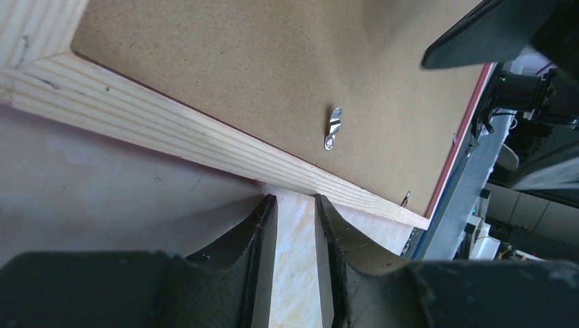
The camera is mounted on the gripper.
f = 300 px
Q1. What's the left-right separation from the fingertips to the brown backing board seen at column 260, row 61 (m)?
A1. For the brown backing board seen at column 260, row 61: 0.012 meters to the left.

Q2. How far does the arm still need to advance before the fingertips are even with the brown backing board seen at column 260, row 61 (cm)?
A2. 1.6 centimeters along the approach axis.

